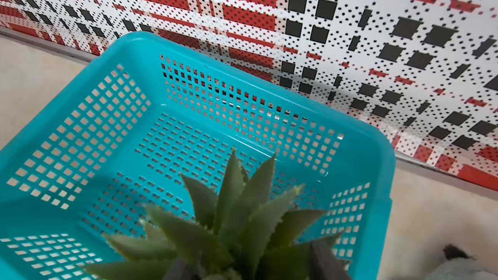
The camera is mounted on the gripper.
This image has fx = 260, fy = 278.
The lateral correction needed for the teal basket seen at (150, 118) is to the left.
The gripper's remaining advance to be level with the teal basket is 29 cm.
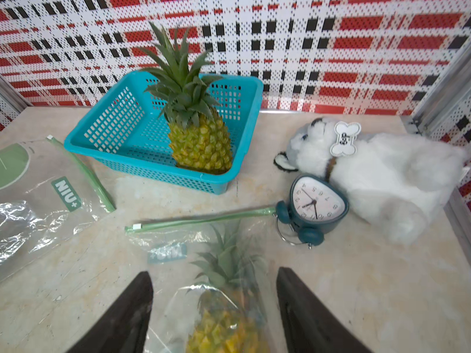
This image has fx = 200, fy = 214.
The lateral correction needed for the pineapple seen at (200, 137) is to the left.
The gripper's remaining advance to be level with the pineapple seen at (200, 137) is 24 cm.
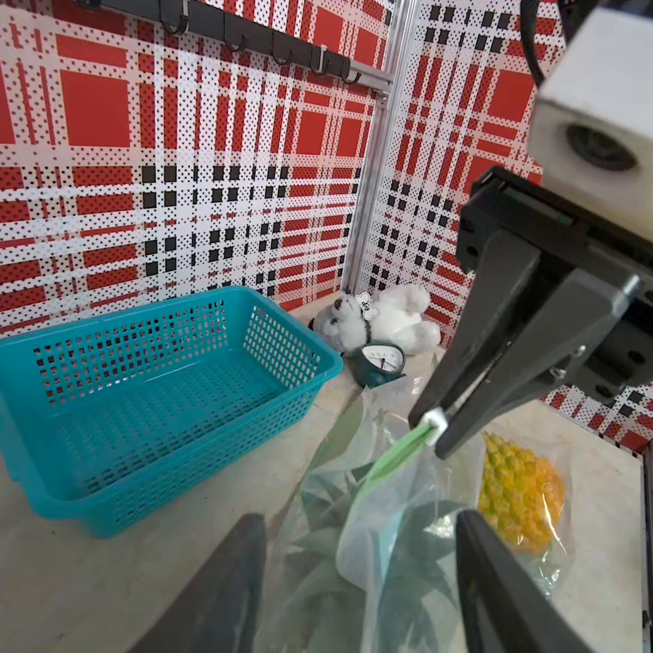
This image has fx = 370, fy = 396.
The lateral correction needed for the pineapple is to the right.
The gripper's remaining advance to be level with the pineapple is 23 cm.
